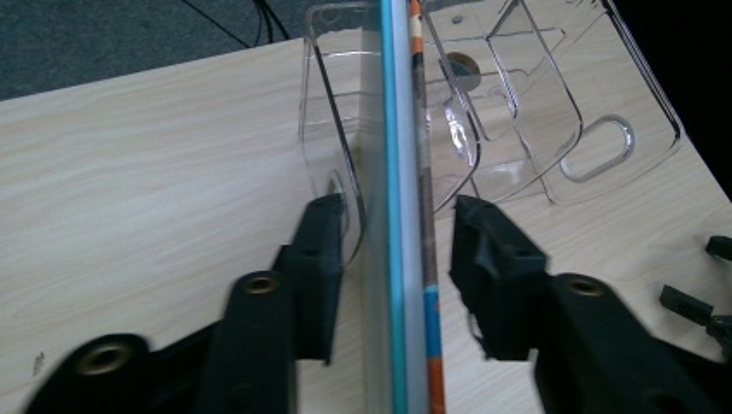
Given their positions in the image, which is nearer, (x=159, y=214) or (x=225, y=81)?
(x=159, y=214)

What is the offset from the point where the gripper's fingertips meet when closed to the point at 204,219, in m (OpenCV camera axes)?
(-0.149, 0.003, 0.210)

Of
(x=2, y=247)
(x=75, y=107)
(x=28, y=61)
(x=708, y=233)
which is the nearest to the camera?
(x=2, y=247)

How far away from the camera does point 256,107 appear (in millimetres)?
363

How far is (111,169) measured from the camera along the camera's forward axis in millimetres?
322

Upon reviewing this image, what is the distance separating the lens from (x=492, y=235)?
83 mm

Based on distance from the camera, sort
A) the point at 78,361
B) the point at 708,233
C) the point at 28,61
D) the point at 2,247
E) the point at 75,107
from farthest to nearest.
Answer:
the point at 28,61 > the point at 708,233 > the point at 75,107 > the point at 2,247 > the point at 78,361

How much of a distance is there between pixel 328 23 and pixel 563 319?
236 millimetres

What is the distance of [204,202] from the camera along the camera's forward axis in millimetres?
328

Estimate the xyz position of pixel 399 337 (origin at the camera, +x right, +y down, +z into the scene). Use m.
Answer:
(0.006, 0.025, 0.073)

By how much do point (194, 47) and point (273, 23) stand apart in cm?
25.4

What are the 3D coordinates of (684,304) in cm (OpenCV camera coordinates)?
(30.8, 9.4, 36.0)

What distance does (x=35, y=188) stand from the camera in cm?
30.6

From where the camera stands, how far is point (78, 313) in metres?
0.286

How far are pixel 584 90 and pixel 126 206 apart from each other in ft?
1.623

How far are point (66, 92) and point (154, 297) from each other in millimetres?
206

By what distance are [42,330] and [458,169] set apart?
14.78 inches

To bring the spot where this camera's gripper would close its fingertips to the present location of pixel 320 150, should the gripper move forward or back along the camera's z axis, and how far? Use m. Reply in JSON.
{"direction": "forward", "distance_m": 0.245}

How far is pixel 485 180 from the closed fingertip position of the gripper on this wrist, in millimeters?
296

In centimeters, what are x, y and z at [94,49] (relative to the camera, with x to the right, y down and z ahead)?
(-76.5, -44.5, 104.5)

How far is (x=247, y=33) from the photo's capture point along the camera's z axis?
1154mm

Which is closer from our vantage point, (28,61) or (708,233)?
(708,233)

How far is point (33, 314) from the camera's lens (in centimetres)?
28.1

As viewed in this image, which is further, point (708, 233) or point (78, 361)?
point (708, 233)

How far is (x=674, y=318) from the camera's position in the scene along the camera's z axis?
1.244 feet

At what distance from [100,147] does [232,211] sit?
12.8cm

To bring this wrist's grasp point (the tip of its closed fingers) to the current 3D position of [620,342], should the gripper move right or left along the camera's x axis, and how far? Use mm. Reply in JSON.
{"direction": "right", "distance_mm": 29}
